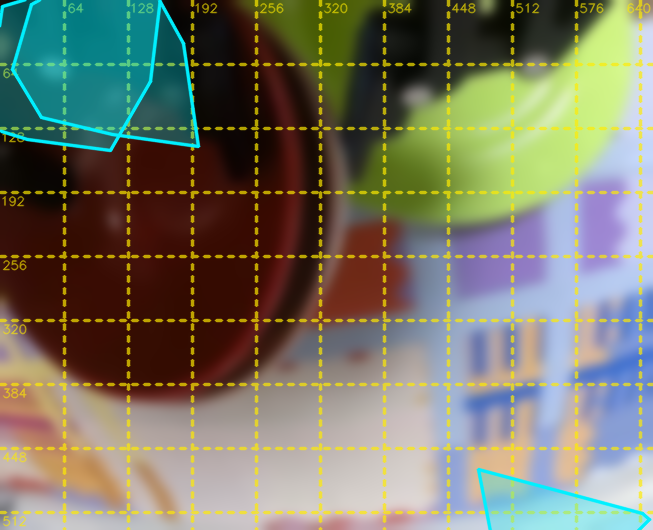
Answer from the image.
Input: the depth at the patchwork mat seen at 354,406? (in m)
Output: 0.269 meters
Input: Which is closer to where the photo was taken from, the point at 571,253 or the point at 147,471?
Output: the point at 571,253
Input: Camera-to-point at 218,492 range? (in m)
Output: 0.329 meters
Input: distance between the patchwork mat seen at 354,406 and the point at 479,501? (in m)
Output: 0.167 meters
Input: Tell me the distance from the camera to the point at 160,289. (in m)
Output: 0.140 meters
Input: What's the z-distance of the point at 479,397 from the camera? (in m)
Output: 0.257 meters
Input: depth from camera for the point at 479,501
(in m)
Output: 0.295 meters
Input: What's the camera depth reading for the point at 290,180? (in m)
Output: 0.082 meters
